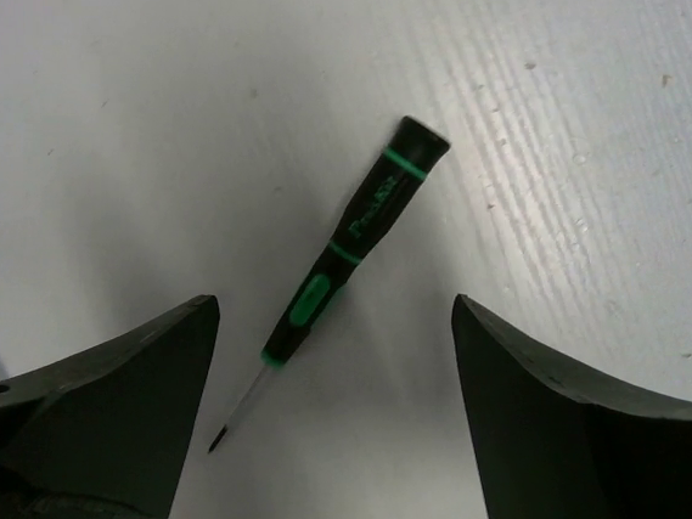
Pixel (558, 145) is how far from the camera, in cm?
It's 15.6 cm away.
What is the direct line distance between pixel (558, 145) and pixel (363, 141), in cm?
They're about 6.5 cm apart.
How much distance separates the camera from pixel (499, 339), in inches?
Looks like 4.2 in.
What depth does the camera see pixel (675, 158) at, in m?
That's 0.153 m.
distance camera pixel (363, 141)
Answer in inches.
About 6.4 in.
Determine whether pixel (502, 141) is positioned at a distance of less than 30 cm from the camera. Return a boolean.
True
